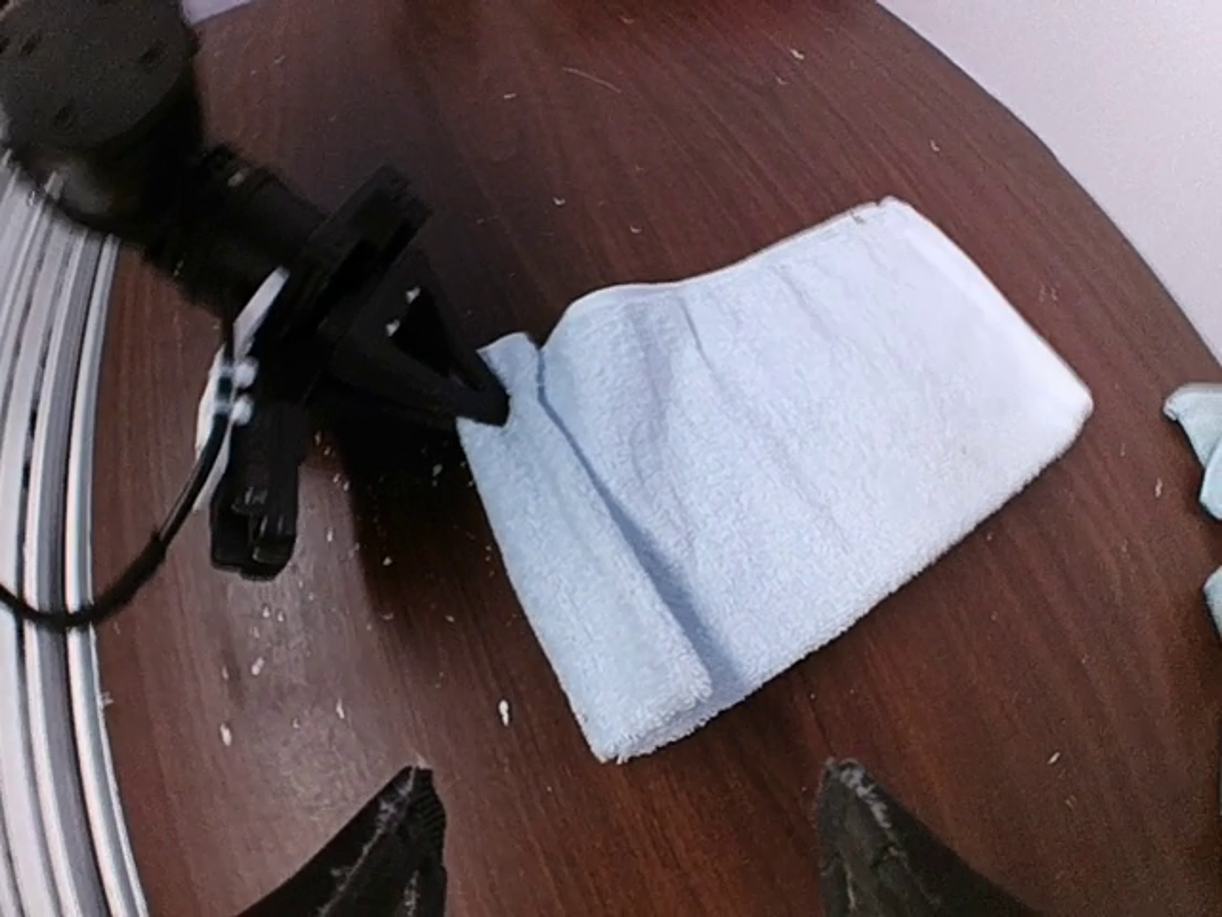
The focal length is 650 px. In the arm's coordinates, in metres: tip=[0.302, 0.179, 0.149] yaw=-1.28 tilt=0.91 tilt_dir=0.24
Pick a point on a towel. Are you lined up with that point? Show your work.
Towel: at (745, 447)
Where the gripper would land if lowered vertically: (610, 787)
Gap right in the image ≈ 0.055 m
Gap up in the image ≈ 0.131 m
Image right, in the arm's axes = (cos(yaw), sin(yaw)) = (cos(-1.28), sin(-1.28)) = (0.287, -0.958)
Image up, in the arm's axes = (-sin(yaw), cos(yaw)) = (0.958, 0.287)
Move = gap right × image right + gap up × image up = 0.055 × (0.287, -0.958) + 0.131 × (0.958, 0.287) = (0.141, -0.015) m
New position = tip + move = (0.302, 0.179) + (0.141, -0.015) = (0.443, 0.164) m
Length of the move = √(0.141² + (-0.015)²) = 0.142 m
Lined up (within 0.02 m)? 0.142 ≥ 0.02, so no
